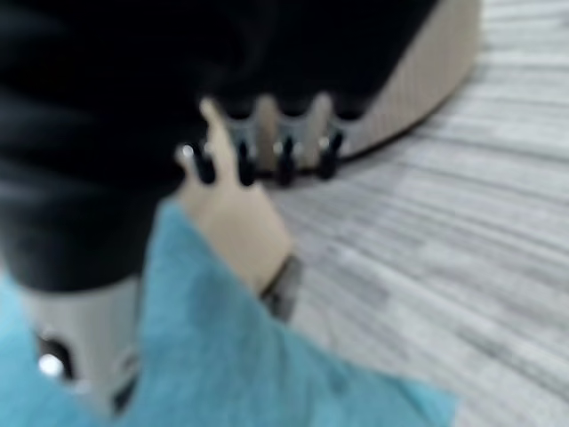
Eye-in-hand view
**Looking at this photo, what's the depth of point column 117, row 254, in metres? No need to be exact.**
0.06

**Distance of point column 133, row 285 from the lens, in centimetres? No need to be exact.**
7

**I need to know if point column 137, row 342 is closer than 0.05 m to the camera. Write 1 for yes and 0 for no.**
0

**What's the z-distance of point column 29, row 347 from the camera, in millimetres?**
144

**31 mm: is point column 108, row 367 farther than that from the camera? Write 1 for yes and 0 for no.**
1

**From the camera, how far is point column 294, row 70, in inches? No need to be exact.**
3

